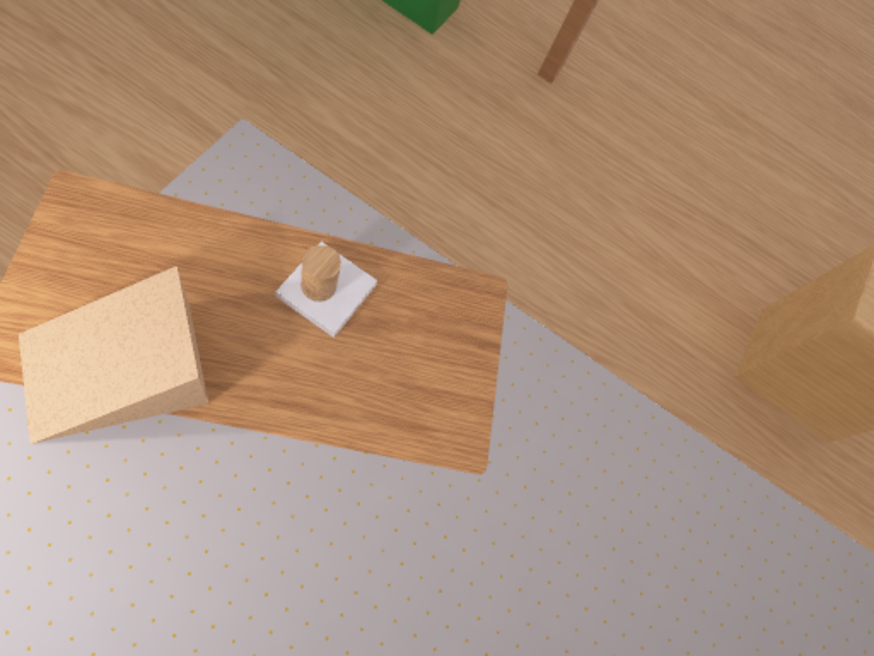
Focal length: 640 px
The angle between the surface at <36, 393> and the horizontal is 29 deg.
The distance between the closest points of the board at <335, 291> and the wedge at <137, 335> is 108 mm.
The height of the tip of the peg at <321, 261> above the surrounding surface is 68 mm.
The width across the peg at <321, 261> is 47 mm.
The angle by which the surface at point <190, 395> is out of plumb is 0 deg.
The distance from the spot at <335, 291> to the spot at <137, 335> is 245 mm.
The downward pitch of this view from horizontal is 64 deg.
